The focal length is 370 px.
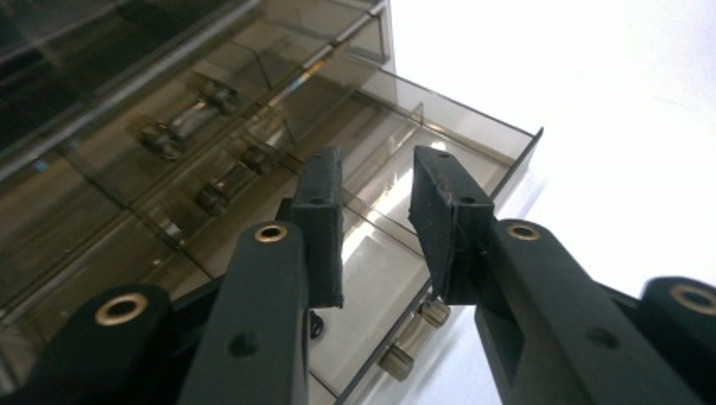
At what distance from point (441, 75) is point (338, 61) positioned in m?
0.103

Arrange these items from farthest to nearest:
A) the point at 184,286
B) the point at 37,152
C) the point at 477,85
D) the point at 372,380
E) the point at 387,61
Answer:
1. the point at 477,85
2. the point at 387,61
3. the point at 184,286
4. the point at 372,380
5. the point at 37,152

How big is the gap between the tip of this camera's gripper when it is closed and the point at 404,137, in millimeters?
122

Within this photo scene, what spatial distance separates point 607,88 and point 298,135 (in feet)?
0.633

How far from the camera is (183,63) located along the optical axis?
4.75 inches

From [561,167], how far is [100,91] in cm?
20.8

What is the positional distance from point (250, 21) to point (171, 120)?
0.046 m

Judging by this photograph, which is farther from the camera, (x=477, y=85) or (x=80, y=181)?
(x=477, y=85)

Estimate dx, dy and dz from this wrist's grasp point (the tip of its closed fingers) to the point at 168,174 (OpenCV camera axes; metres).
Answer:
(-0.074, -0.006, 0.026)

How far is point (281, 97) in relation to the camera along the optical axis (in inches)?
6.18

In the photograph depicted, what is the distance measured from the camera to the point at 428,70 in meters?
0.257

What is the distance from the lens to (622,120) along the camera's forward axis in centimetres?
21.0

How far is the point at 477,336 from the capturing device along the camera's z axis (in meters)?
0.155

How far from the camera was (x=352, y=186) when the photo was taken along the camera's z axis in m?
0.207

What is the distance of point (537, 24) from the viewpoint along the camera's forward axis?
271 mm

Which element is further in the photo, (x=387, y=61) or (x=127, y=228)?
(x=387, y=61)

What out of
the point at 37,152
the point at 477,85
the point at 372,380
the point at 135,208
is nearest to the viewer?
the point at 37,152

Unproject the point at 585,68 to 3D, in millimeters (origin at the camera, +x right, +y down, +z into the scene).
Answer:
(148, -88, 238)

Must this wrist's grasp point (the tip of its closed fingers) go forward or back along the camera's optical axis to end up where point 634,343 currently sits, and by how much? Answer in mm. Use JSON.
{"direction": "back", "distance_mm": 57}

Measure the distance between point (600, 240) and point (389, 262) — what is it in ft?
0.328

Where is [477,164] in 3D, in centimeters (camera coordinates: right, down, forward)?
(6.6, -2.1, 20.4)

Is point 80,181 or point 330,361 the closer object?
point 80,181

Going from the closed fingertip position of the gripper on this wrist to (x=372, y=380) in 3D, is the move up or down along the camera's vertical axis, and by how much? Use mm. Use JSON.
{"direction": "down", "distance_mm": 78}

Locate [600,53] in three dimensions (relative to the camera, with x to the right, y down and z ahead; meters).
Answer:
(0.162, -0.101, 0.244)

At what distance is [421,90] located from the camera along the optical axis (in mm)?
203

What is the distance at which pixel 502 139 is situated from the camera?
0.621ft
